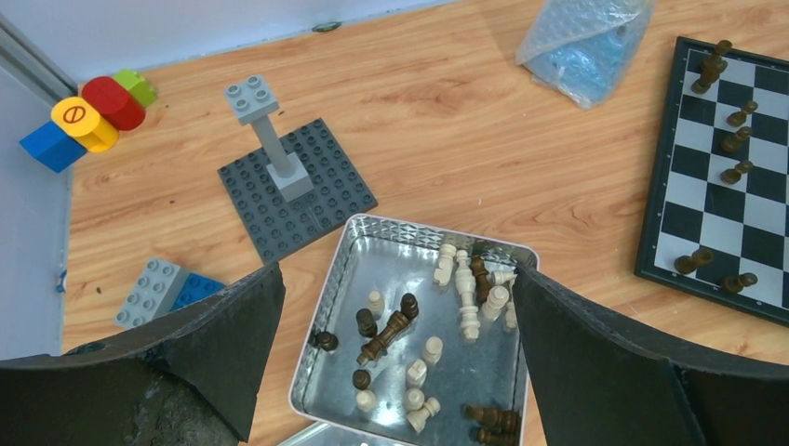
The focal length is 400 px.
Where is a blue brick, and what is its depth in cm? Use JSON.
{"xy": [47, 143], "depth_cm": 42.1}
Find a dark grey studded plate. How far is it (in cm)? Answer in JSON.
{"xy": [286, 225], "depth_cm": 40.2}
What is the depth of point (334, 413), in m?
0.334
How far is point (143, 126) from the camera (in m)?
0.470
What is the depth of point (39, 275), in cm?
41.1
